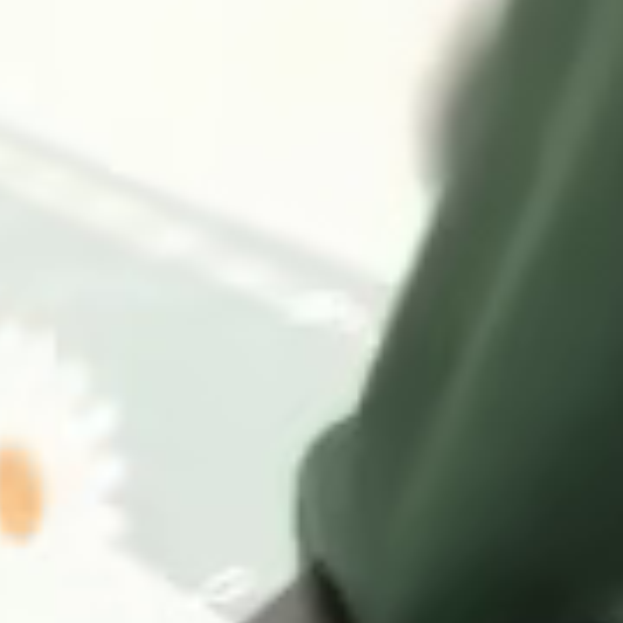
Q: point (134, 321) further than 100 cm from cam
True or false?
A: false
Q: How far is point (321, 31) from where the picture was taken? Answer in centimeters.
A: 48.2 cm
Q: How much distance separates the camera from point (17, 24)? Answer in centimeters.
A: 59.2 cm
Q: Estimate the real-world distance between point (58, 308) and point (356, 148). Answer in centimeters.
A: 16.1 cm
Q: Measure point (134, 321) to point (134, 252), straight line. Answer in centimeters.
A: 2.4 cm
